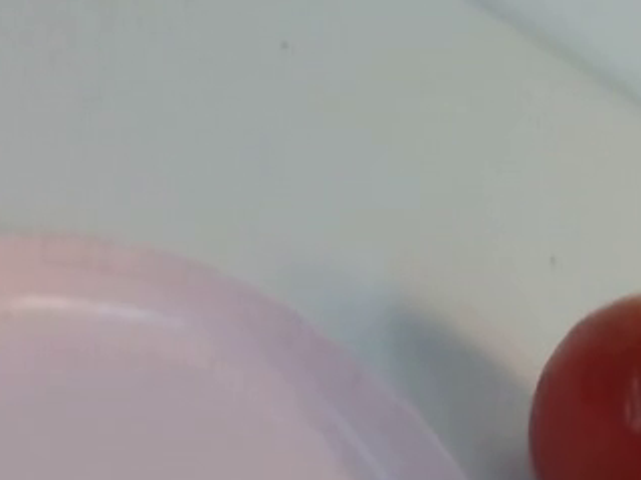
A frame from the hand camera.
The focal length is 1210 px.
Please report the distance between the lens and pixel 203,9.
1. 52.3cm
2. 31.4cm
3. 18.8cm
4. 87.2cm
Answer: 1
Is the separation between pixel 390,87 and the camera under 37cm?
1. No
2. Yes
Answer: 1
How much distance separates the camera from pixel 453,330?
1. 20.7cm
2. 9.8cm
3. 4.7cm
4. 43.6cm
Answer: 4
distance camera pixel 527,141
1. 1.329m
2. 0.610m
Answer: 2
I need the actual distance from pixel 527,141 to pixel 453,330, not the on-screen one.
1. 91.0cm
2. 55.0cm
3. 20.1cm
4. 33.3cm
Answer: 3
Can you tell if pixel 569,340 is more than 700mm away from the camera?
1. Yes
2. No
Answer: 2
